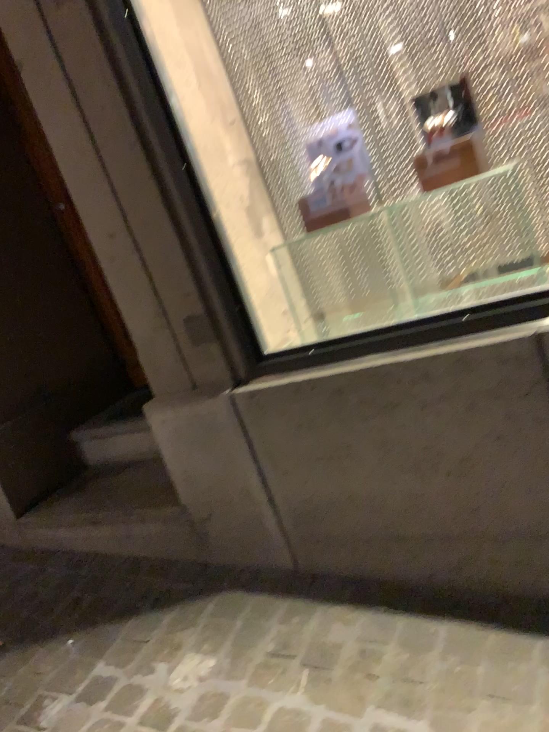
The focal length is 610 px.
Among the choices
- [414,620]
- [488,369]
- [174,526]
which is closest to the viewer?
[488,369]

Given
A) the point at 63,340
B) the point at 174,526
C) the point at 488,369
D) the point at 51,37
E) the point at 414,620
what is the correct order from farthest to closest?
the point at 63,340 → the point at 174,526 → the point at 51,37 → the point at 414,620 → the point at 488,369

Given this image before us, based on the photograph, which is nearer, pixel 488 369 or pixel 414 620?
pixel 488 369

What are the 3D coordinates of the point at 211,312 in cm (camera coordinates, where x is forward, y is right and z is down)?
(166, -17, -13)

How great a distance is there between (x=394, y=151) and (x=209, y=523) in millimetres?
1283

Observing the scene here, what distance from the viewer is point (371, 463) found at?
5.14ft

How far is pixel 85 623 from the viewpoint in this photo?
177cm

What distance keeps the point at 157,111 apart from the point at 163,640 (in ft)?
4.48

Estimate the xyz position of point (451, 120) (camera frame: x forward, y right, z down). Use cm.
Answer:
(148, 43, -58)

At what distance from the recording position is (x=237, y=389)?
1.66 metres

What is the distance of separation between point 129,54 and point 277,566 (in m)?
1.44

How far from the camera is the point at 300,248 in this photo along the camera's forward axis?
2121mm

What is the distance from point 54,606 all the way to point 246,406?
0.90 meters

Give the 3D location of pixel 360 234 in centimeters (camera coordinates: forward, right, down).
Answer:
(204, 29, -41)

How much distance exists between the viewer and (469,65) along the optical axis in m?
1.67

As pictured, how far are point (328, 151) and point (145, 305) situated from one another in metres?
0.66

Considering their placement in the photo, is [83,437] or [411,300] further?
[83,437]

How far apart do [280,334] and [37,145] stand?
5.09 feet

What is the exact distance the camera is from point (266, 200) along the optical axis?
2.03 m

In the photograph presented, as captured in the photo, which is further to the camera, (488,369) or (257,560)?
(257,560)

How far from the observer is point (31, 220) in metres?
2.67

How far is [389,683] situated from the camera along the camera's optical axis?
1.31 metres

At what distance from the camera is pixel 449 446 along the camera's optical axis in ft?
4.76
